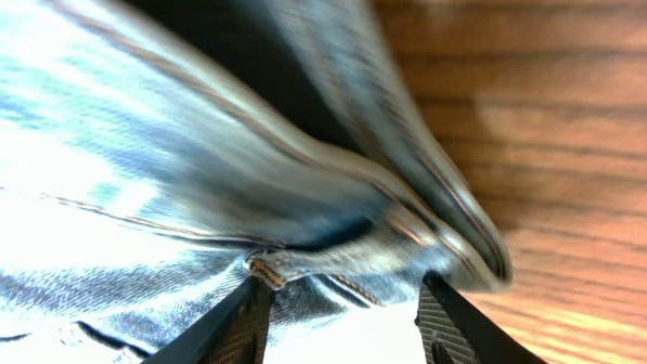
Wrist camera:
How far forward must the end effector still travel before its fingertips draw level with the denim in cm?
1.7
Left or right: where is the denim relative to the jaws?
left
